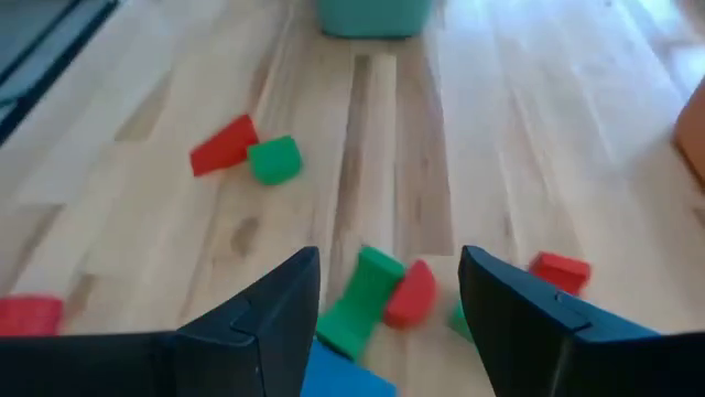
<question>Towing the blue block at (336, 378) and the red block at (218, 153) away from the lens together, is the red block at (218, 153) the trailing one?
(A) yes (B) no</question>
<answer>(B) no</answer>
<question>In a depth image where larger numbers mean farther from the camera, which would have the larger value, the blue block at (336, 378) or the red block at (218, 153)?
(A) the blue block (B) the red block</question>
<answer>(B) the red block</answer>
<question>Would at least one of these be false in the camera view: 'the green block at (272, 154) is left of the gripper', 'the gripper is right of the green block at (272, 154)'?
(A) no (B) yes</question>
<answer>(A) no</answer>
<question>If x were measured leftward from the right edge, which of the red block at (218, 153) and the image centre would have the higher x, the object or the centre?
(A) the object (B) the centre</question>
<answer>(A) the object</answer>
